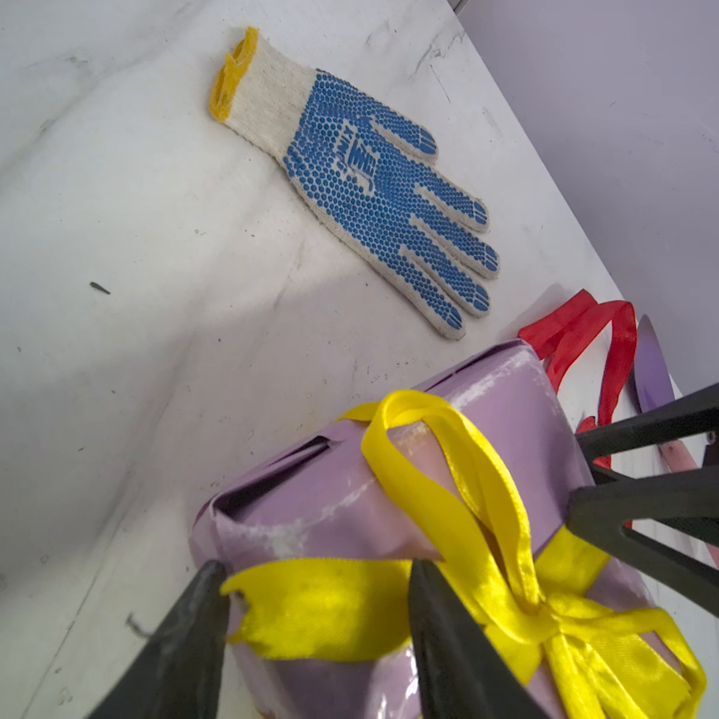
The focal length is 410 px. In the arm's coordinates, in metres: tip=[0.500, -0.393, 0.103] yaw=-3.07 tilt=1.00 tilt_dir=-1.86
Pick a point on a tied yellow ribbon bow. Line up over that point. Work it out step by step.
Tied yellow ribbon bow: pixel (507, 560)
Spot straight below the gripper: (326, 583)
Offset right in the picture ≈ 0.049 m
Offset up in the picture ≈ 0.004 m
Picture right, in the arm's axes = (cos(yaw), sin(yaw)) = (cos(-3.07), sin(-3.07)) = (-0.997, -0.072)
Picture up, in the arm's axes = (-sin(yaw), cos(yaw)) = (0.072, -0.997)
Move = offset right * picture right + offset up * picture up = 0.049 * (-0.997, -0.072) + 0.004 * (0.072, -0.997) = (-0.049, -0.008) m
New position = tip + move = (0.500, -0.393) + (-0.049, -0.008) = (0.451, -0.401) m
Distance to move = sqrt((-0.049)^2 + (-0.008)^2) = 0.050 m
Lined up before the move (within 0.02 m)? 0.050 >= 0.02, so no
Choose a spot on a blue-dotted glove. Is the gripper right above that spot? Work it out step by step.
Blue-dotted glove: pixel (370, 180)
Spot straight below the gripper: (326, 583)
Offset right in the picture ≈ 0.064 m
Offset up in the picture ≈ 0.207 m
Picture right, in the arm's axes = (cos(yaw), sin(yaw)) = (cos(-3.07), sin(-3.07)) = (-0.997, -0.072)
Picture up, in the arm's axes = (-sin(yaw), cos(yaw)) = (0.072, -0.997)
Move = offset right * picture right + offset up * picture up = 0.064 * (-0.997, -0.072) + 0.207 * (0.072, -0.997) = (-0.049, -0.211) m
New position = tip + move = (0.500, -0.393) + (-0.049, -0.211) = (0.451, -0.604) m
Distance to move = sqrt((-0.049)^2 + (-0.211)^2) = 0.217 m
Lined up (within 0.02 m)? 0.217 >= 0.02, so no
